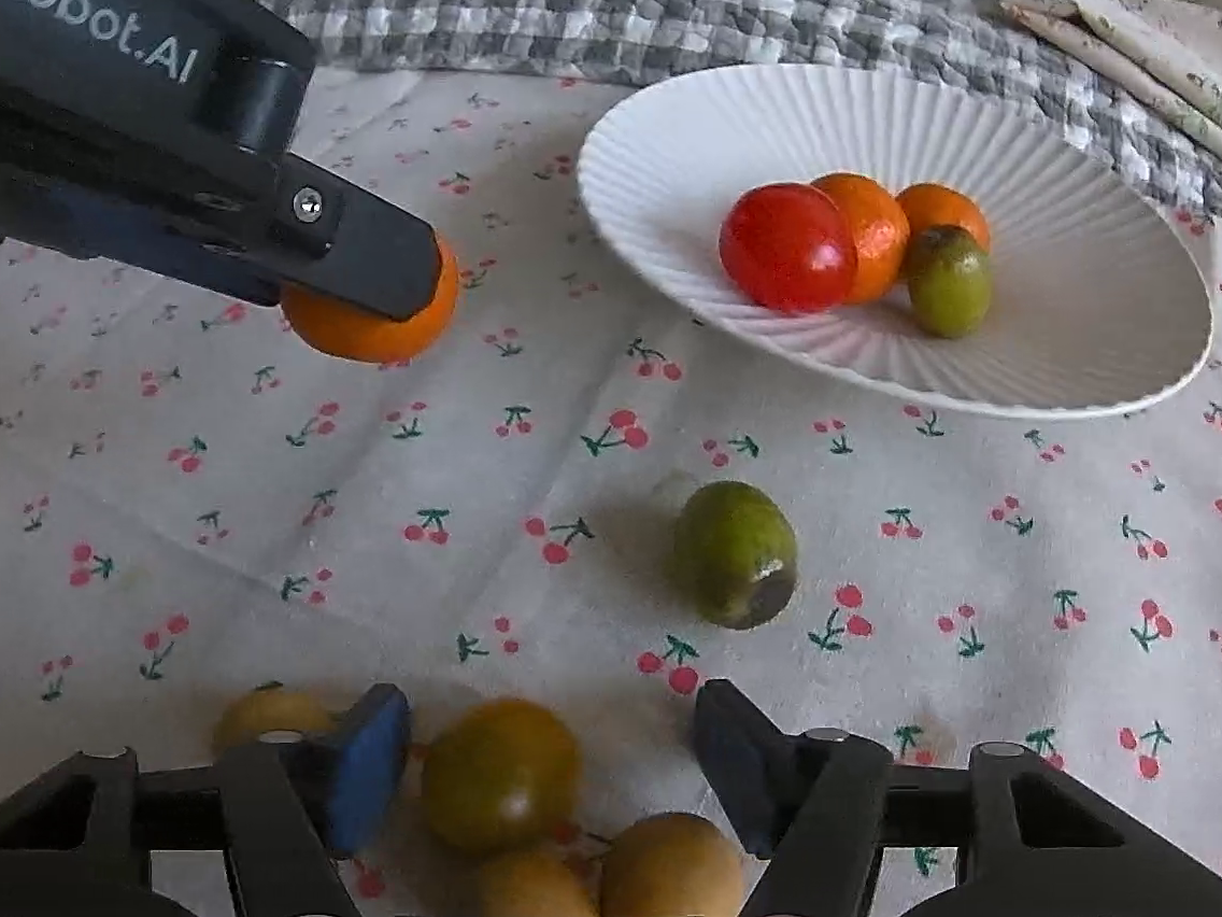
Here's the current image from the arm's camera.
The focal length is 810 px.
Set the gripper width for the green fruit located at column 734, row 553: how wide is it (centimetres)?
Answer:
2.7
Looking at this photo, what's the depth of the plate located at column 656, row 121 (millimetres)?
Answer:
262
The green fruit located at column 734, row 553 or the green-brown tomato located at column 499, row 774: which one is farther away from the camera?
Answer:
green fruit
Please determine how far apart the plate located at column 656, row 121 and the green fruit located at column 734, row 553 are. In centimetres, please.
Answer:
17.8
